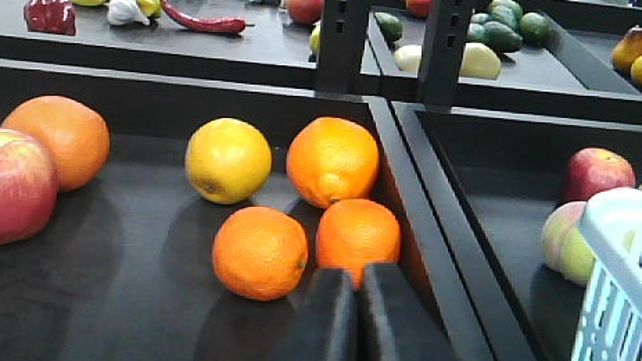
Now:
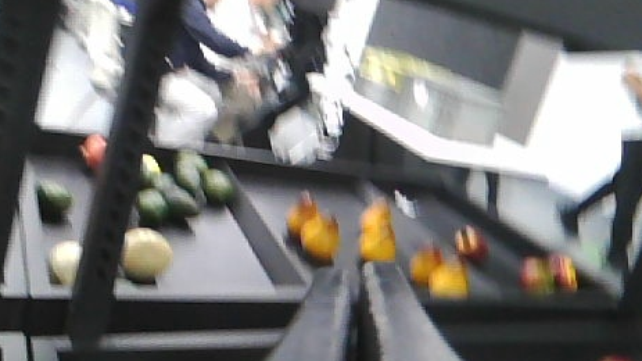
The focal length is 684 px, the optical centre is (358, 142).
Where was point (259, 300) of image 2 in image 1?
[600, 97]
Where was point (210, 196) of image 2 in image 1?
[527, 35]
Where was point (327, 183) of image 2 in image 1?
out of view
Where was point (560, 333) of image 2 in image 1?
out of view
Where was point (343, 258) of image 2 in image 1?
out of view
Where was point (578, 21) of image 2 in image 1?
out of view
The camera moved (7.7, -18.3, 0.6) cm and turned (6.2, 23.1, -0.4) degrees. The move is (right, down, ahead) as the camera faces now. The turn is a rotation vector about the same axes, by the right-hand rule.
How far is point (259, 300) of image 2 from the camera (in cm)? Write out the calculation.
Match in image 1: (600, 97)
Lens distortion: small
With the camera's turn undone = (600, 97) rotated by (-6.2, -23.1, 0.4) degrees = (314, 173)
Parallax in y = 173 − 300 = -127 px
Pixels from centre = 173 − 142 = 31 px
Depth = (focal length × move down − pixels from centre × move ahead) / parallax = (684 × (-18.3) − 31 × 0.6) / (-127) = (-12517.2 − 18.6) / (-127) = -12535.8 / (-127) = 98.7 cm
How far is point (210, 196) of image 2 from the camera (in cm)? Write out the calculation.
Match in image 1: (527, 35)
Lens distortion: small
With the camera's turn undone = (527, 35) rotated by (-6.2, -23.1, 0.4) degrees = (247, 112)
Parallax in y = 112 − 196 = -84 px
Pixels from centre = 112 − 142 = -30 px
Depth = (focal length × move down − pixels from centre × move ahead) / parallax = (684 × (-18.3) − (-30) × 0.6) / (-84) = (-12517.2 − (-18)) / (-84) = -12499.2 / (-84) = 148.8 cm
